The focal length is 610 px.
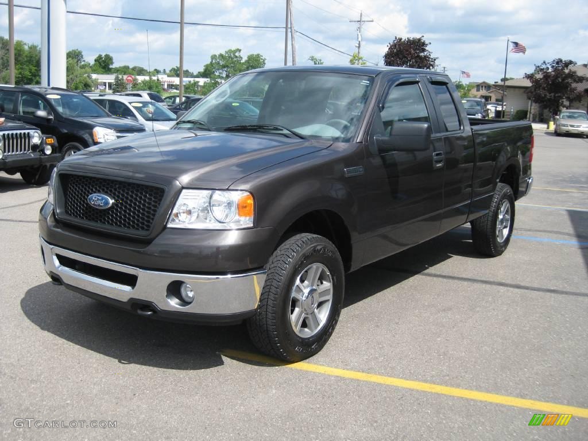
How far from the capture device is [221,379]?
146 inches

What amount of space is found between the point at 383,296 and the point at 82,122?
8.45 meters

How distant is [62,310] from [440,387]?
9.39 feet

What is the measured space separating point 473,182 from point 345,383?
3048mm

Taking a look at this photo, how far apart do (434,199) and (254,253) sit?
2.33m

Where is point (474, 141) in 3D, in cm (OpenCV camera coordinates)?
(177, -77, 598)

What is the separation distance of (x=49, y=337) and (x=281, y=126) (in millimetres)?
2236

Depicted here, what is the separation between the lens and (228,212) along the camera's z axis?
11.4ft

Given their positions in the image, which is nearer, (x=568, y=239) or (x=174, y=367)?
(x=174, y=367)

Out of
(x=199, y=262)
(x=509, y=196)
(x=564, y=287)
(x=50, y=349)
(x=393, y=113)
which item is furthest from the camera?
(x=509, y=196)

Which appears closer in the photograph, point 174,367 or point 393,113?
point 174,367

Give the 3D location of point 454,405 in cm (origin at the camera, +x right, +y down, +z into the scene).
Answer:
(91, 105, 348)

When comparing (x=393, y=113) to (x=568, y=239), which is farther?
(x=568, y=239)

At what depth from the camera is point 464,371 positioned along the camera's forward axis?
3930 millimetres

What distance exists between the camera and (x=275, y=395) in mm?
3529

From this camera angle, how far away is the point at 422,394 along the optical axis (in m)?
3.60

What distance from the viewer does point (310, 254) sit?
3.83 meters

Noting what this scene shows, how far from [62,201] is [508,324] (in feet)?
11.3

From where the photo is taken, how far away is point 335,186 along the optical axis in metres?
4.10

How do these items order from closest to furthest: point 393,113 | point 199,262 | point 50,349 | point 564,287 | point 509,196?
point 199,262 → point 50,349 → point 393,113 → point 564,287 → point 509,196

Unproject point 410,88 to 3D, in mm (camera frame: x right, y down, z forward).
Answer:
(1005, -1139, 5277)

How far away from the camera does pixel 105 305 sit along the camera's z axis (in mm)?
4832

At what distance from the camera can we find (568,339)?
14.9 ft
